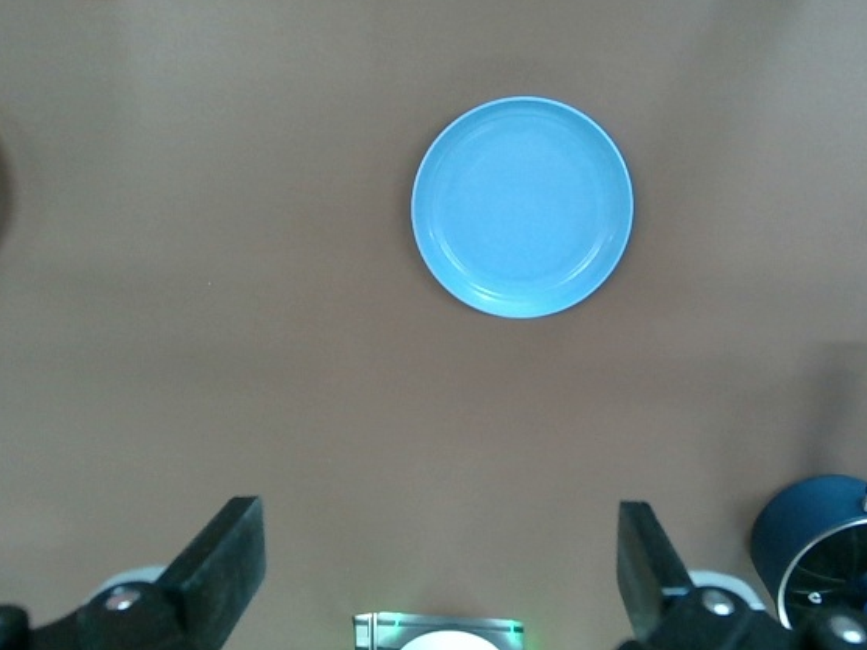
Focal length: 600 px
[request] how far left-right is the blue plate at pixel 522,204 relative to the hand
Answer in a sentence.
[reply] The left/right displacement of the blue plate at pixel 522,204 relative to the tool tip is 48 mm to the right.
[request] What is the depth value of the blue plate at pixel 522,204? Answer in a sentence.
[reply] The distance between the lens and the blue plate at pixel 522,204 is 556 mm.
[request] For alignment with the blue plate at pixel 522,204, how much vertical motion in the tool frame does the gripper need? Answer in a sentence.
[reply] The up/down move of the end effector in its own frame that lines it up with the blue plate at pixel 522,204 is 98 mm up.
